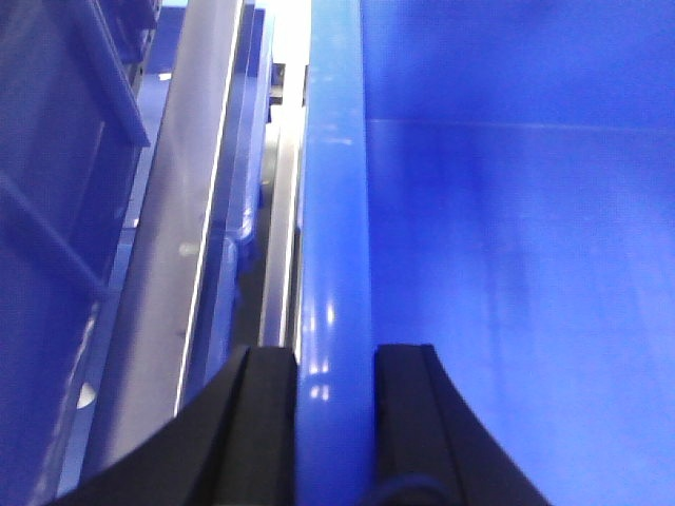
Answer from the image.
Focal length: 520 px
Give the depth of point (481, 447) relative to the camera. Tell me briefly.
About 76 millimeters.
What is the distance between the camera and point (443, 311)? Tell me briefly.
Depth: 279 millimeters.
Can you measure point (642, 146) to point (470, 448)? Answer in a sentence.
It comes to 322 millimeters.
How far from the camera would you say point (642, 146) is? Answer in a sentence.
It's 330 millimeters away.
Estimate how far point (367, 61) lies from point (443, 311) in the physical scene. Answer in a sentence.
I get 140 millimeters.
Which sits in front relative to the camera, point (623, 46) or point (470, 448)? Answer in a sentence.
That's point (470, 448).
